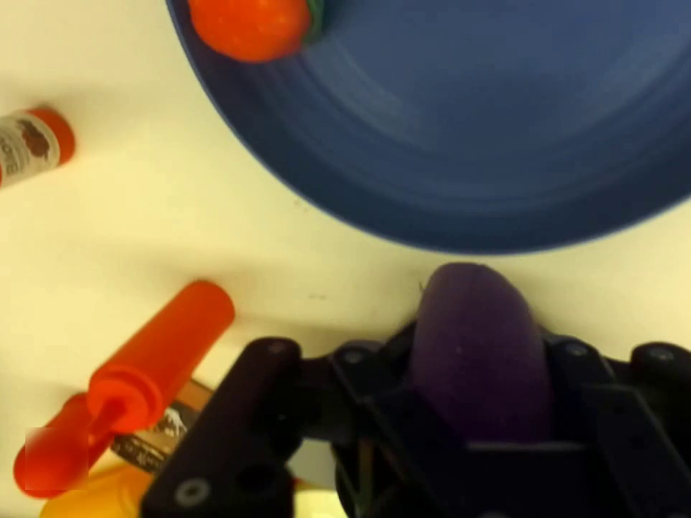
Query: What depth would a depth sensor at the camera report for the purple plushie at pixel (x=479, y=337)?
[A] 6 cm
[B] 13 cm
Result: [B] 13 cm
Query: I'm wondering how far pixel (x=232, y=333) is from the purple plushie at pixel (x=479, y=337).
[A] 36 cm
[B] 21 cm
Result: [B] 21 cm
Query: What's the distance from my viewpoint to pixel (x=232, y=333)?
[A] 11 cm
[B] 22 cm
[C] 15 cm
[D] 32 cm
Result: [D] 32 cm
